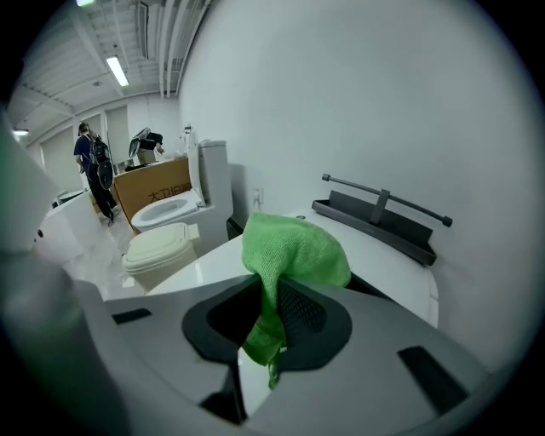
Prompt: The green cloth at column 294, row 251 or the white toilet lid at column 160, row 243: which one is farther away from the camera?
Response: the white toilet lid

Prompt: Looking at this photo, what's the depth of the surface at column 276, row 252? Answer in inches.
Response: 4.1 inches

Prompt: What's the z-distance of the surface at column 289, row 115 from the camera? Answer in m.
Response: 0.350 meters

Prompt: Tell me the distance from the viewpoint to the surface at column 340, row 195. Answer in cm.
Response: 33.1 centimeters

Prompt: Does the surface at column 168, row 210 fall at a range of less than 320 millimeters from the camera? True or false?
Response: false

